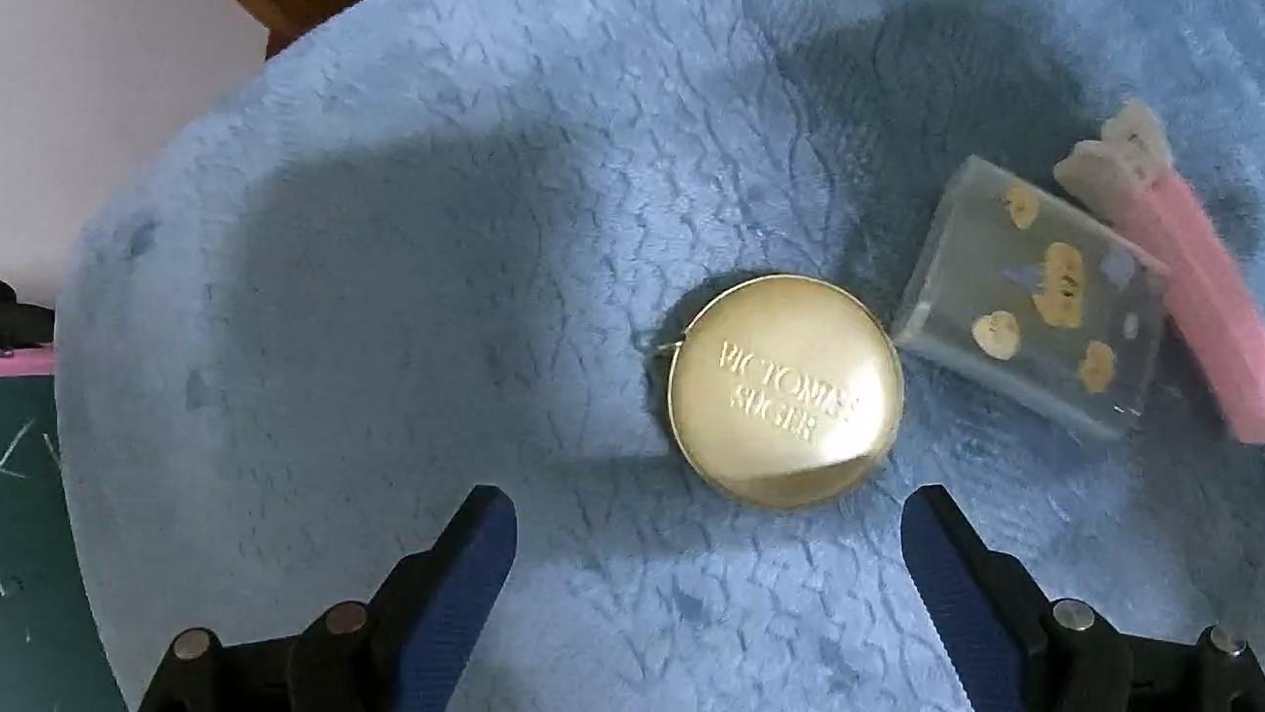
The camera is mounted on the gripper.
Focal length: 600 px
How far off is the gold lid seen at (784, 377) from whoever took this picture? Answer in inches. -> 5.1 in
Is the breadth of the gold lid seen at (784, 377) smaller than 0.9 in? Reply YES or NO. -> NO
